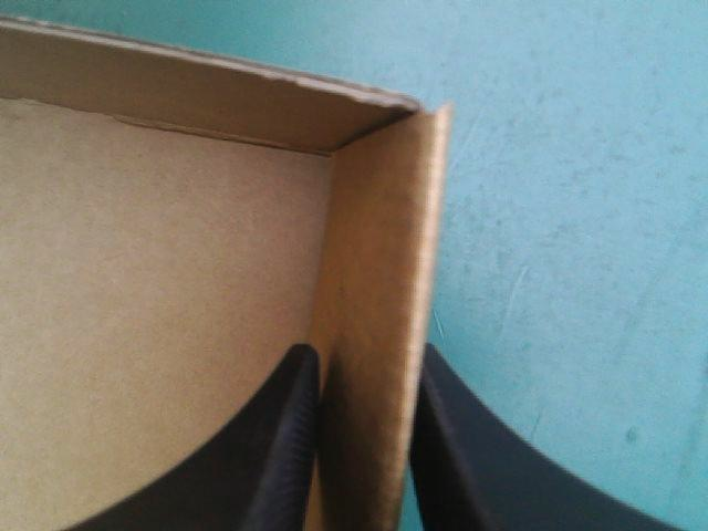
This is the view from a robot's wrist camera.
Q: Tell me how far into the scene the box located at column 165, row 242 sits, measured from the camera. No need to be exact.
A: 0.17 m.
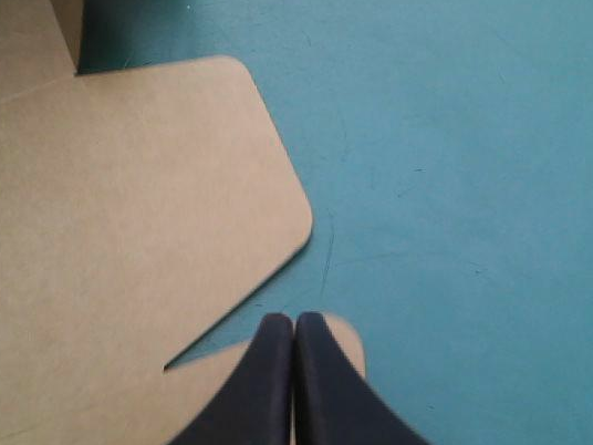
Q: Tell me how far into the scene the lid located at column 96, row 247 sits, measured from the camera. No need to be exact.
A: 0.29 m.
